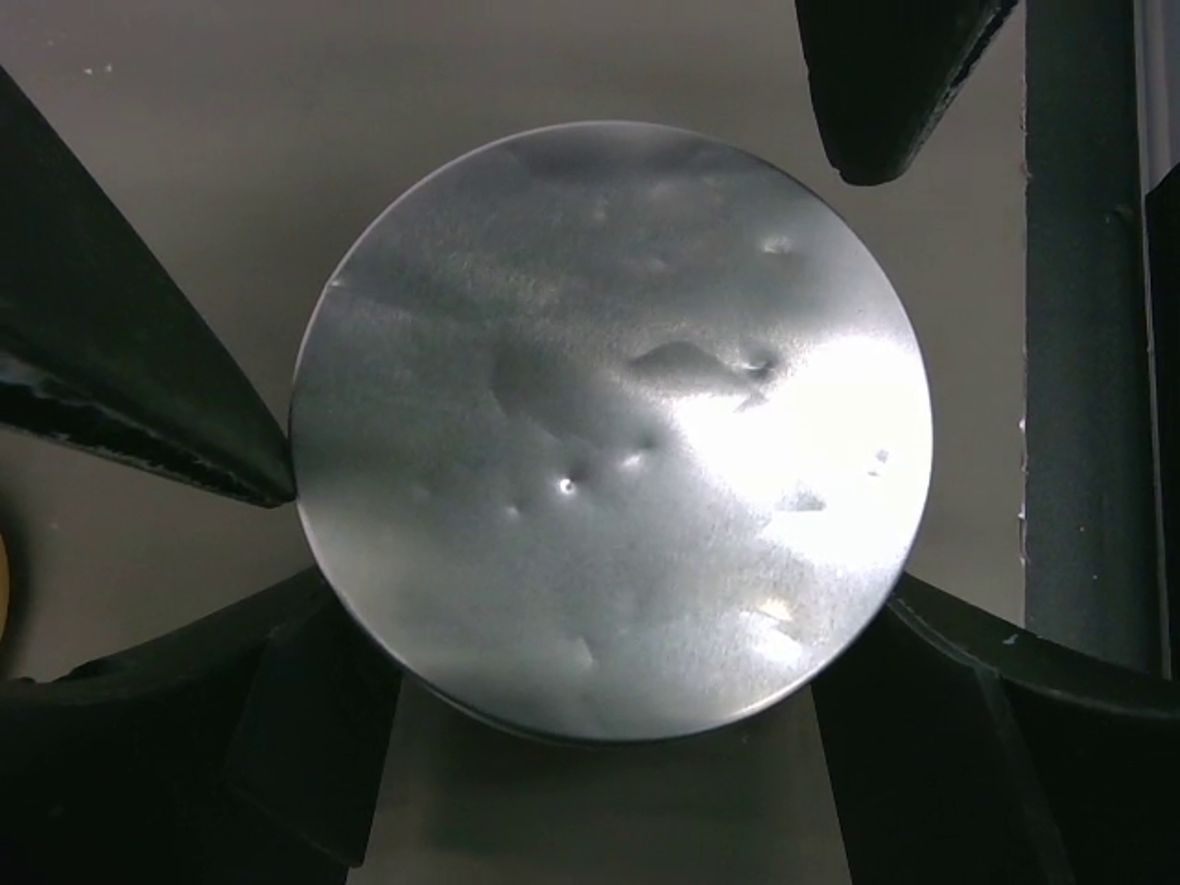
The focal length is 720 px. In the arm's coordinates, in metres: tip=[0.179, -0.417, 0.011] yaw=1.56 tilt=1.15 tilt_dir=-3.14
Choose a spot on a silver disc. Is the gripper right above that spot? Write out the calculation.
Silver disc: pixel (613, 404)
Where the gripper would land: (604, 536)
Offset right in the image ≈ 0.004 m
Offset up in the image ≈ 0.007 m
Image right, in the arm's axes = (cos(yaw), sin(yaw)) = (cos(1.56), sin(1.56)) = (0.011, 1.000)
Image up, in the arm's axes = (-sin(yaw), cos(yaw)) = (-1.000, 0.011)
Move = offset right × image right + offset up × image up = 0.004 × (0.011, 1.000) + 0.007 × (-1.000, 0.011) = (-0.007, 0.004) m
New position = tip + move = (0.179, -0.417) + (-0.007, 0.004) = (0.172, -0.413) m
Distance to move = √((-0.007)² + 0.004²) = 0.008 m
Lined up (within 0.02 m)? 0.008 < 0.02, so yes
